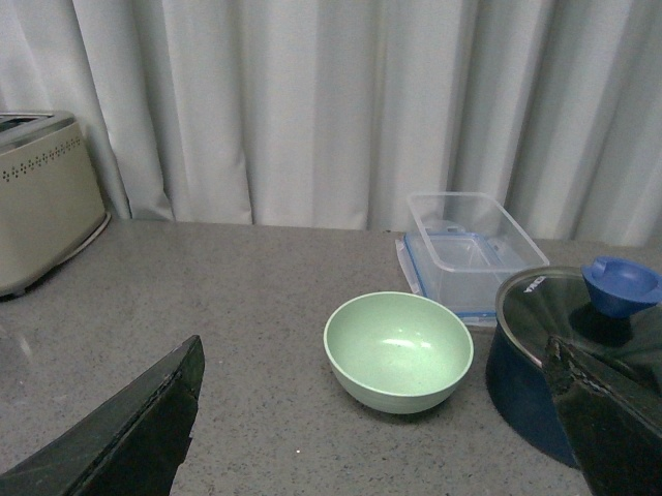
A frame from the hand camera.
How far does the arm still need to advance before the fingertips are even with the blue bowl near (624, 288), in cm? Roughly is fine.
19 cm

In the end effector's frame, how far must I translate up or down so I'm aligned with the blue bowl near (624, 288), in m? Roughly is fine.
0.11 m down

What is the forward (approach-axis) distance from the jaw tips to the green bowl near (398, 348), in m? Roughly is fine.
0.25 m

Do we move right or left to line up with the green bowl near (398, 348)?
Right

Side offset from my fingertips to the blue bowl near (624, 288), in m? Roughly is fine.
0.22 m right

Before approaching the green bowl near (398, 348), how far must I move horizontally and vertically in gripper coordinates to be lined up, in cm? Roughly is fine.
6 cm right; 23 cm down

